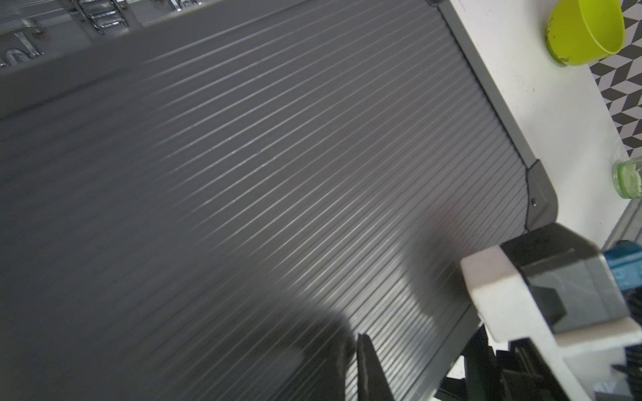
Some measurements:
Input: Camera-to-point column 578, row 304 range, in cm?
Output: 8.1 cm
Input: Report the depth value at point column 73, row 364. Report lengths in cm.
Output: 7.1 cm
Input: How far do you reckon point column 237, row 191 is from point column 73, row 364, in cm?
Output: 7.2 cm
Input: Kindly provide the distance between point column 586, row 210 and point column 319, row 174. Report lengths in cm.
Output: 42.8 cm
